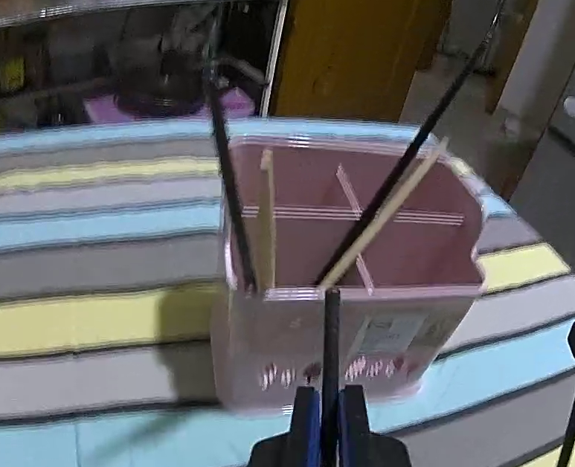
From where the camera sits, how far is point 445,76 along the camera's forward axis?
3.351 meters

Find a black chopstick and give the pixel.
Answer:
(329, 351)

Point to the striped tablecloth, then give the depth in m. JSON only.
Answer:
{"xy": [21, 306], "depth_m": 0.298}

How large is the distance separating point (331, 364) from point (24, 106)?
159.2 centimetres

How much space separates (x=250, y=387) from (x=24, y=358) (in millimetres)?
159

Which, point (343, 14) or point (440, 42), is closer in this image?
point (343, 14)

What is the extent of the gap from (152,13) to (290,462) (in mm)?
1684

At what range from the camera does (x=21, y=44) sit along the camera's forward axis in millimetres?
1173

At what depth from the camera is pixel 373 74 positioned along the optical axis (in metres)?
1.937

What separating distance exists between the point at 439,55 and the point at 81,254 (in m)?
3.603

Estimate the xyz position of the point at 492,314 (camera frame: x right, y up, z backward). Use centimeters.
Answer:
(18.0, -6.9, -37.0)

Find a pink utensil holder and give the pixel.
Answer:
[355,284]

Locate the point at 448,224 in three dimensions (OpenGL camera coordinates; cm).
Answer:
(9.6, 0.6, -26.2)

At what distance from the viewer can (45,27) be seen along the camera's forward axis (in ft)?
3.960

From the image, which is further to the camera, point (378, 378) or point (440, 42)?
point (440, 42)

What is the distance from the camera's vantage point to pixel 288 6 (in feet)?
4.767

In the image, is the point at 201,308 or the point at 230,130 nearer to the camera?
the point at 201,308

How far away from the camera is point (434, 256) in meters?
0.273

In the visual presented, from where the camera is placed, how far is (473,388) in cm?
30.7

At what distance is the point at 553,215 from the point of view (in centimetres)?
115.4

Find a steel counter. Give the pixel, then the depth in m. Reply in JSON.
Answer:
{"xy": [73, 9], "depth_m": 0.961}
